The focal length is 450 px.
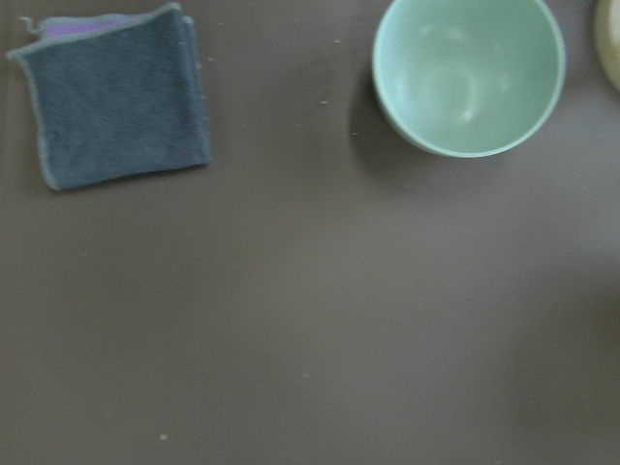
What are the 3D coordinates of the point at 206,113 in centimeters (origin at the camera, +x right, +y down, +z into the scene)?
(-8.3, -9.3, 35.6)

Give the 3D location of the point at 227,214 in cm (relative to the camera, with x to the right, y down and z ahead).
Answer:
(-6.7, -1.3, 35.5)

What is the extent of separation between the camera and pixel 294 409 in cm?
35.1

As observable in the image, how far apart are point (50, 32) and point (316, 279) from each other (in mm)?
281

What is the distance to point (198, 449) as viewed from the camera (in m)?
0.35

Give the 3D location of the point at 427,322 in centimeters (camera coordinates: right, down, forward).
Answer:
(9.3, 7.3, 36.0)

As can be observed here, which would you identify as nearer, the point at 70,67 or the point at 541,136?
the point at 70,67

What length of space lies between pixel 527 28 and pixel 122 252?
1.140 ft

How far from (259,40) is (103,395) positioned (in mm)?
304

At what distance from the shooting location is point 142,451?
1.126 ft

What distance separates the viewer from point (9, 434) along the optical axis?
1.111ft

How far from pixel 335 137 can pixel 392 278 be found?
12.3cm

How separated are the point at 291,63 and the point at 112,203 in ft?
0.59

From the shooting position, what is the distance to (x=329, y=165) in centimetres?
36.0

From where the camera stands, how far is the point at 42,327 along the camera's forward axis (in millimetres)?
343

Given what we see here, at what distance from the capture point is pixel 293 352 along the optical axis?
352mm

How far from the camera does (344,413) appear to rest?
0.35 meters

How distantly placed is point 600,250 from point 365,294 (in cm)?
19.9

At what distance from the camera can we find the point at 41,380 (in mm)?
341
